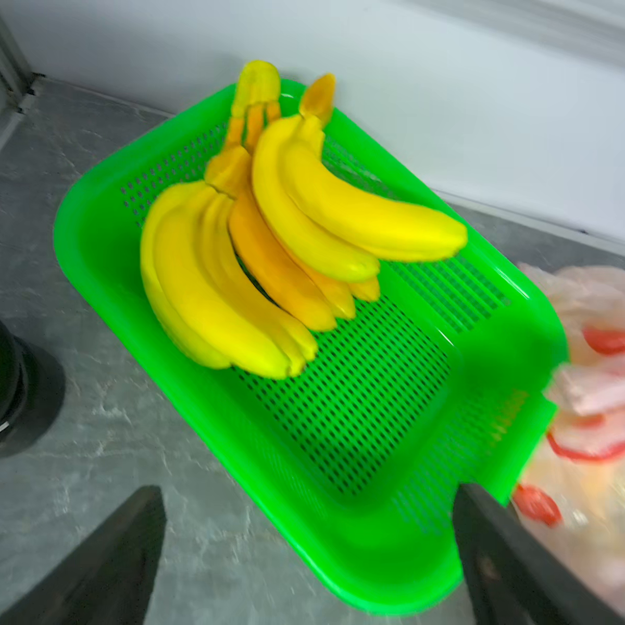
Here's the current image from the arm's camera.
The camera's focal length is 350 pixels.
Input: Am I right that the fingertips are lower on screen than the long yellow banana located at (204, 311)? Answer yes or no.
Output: Yes.
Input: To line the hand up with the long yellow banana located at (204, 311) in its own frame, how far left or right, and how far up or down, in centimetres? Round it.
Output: Left 7 cm and down 3 cm.
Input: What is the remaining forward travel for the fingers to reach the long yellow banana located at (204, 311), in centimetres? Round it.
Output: 16 cm.
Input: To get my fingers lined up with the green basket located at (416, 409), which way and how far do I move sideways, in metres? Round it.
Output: Right 0.11 m.
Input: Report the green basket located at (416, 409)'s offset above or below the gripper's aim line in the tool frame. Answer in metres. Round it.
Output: Down 0.15 m.
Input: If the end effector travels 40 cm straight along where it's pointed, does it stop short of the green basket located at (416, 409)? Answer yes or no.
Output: No.
